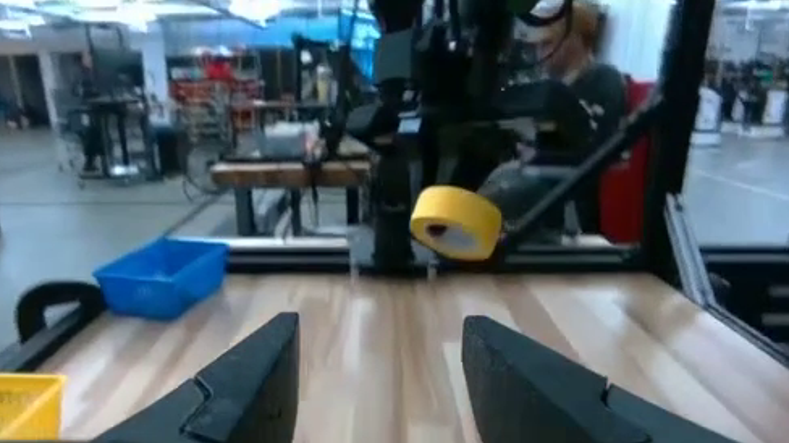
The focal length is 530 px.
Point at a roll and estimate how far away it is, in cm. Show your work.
Location: (456, 220)
Edges: (414, 209), (498, 237)
Size in pixels = √((498 − 414)² + (237 − 209)²) = 89 px
Actual size ≈ 6.1 cm
Distance = focal length × actual size ÷ size in pixels = 530 × 6.1 ÷ 89 = 36.3 cm
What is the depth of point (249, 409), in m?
0.07
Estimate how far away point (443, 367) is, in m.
0.51
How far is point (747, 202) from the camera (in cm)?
362.0
